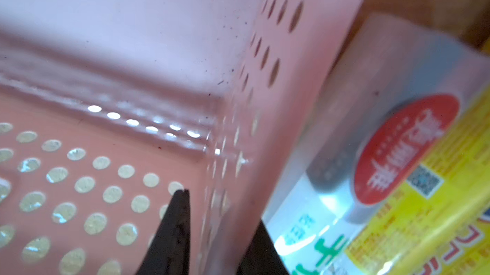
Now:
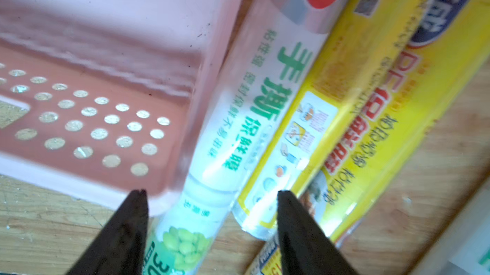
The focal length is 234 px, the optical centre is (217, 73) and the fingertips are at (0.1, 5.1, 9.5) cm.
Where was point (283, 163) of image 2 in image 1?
out of view
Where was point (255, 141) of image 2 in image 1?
out of view
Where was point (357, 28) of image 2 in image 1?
[410, 201]
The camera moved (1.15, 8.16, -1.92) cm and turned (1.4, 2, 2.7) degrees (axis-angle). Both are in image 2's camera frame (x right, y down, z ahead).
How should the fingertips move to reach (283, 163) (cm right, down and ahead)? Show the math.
Same point in image 1: out of view, so can't triangulate
Depth by eye ≈ 15.3 cm
Right of the camera ≈ 4.3 cm
Down from the camera ≈ 5.5 cm
From the fingertips = (right, down, depth) − fingertips = (4.3, 5.5, 15.3) − (0.1, 5.1, 9.5) = (4.2, 0.4, 5.8) cm
Between the fingers? no
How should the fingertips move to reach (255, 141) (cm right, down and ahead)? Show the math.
Same point in image 1: out of view, so can't triangulate
Depth by eye ≈ 13.8 cm
Right of the camera ≈ 2.2 cm
Down from the camera ≈ 3.8 cm
From the fingertips = (right, down, depth) − fingertips = (2.2, 3.8, 13.8) − (0.1, 5.1, 9.5) = (2.1, -1.3, 4.3) cm
Between the fingers? no
